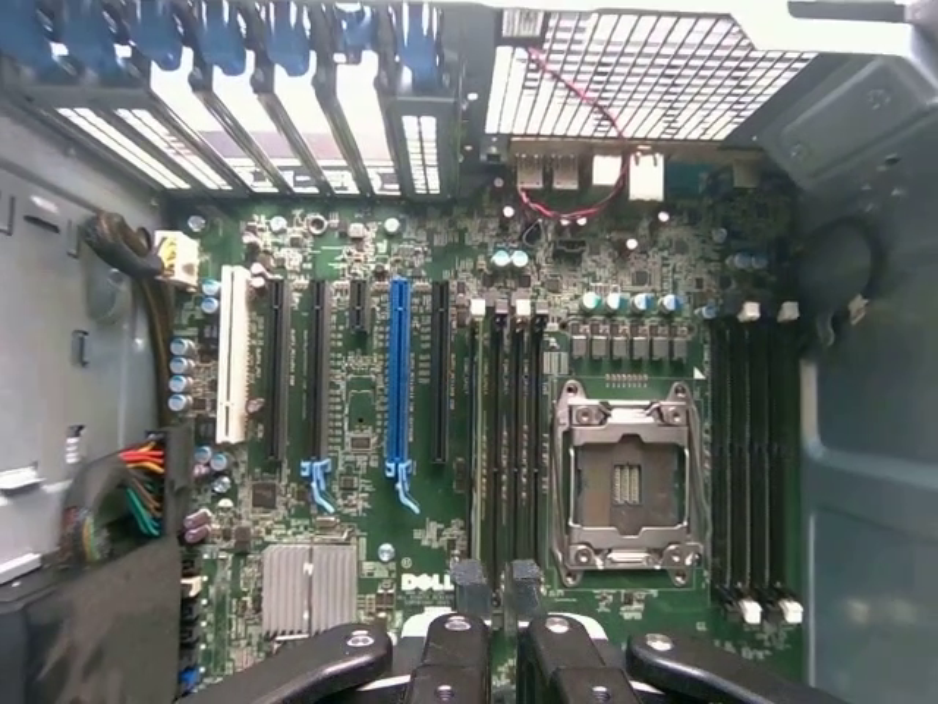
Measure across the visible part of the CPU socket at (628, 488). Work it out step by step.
True size ≈ 8.4 cm
Endpoints: (628, 401), (628, 568)
Size in pixels = 568 − 401 = 167 px
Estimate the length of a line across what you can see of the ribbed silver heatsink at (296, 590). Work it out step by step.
True size ≈ 4.5 cm
Endpoints: (263, 590), (356, 590)
Size in pixels = 356 − 263 = 93 px
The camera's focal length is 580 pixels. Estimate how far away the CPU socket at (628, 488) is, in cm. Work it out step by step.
Depth = focal length × true size ÷ size in pixels = 580 × 8.4 ÷ 167 = 29.2 cm
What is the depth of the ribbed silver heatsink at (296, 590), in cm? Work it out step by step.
Depth = focal length × true size ÷ size in pixels = 580 × 4.5 ÷ 93 = 28.1 cm
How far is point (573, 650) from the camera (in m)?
0.089
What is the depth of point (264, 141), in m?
0.232
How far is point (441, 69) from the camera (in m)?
0.189
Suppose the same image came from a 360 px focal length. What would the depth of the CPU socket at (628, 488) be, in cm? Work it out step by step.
Depth = focal length × true size ÷ size in pixels = 360 × 8.4 ÷ 167 = 18.1 cm
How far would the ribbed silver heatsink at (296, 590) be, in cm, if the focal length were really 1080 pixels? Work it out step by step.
Depth = focal length × true size ÷ size in pixels = 1080 × 4.5 ÷ 93 = 52.3 cm
